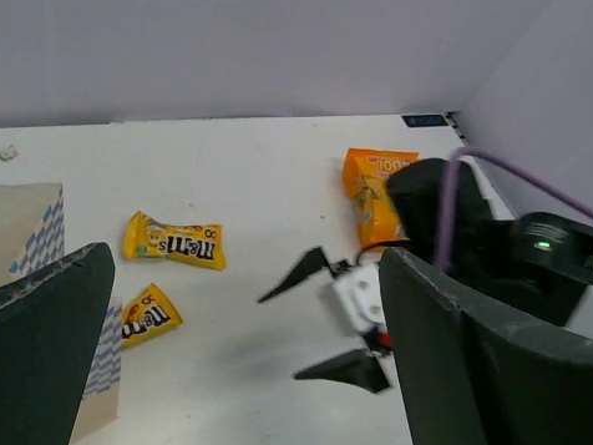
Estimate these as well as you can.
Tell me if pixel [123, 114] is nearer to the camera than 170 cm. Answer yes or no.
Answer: yes
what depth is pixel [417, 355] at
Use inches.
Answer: 4.6 in
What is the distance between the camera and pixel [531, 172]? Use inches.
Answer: 37.3 in
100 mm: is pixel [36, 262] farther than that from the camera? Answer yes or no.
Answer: yes
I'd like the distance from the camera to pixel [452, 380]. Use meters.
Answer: 0.096 m
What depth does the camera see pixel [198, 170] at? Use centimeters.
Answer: 74.7 cm
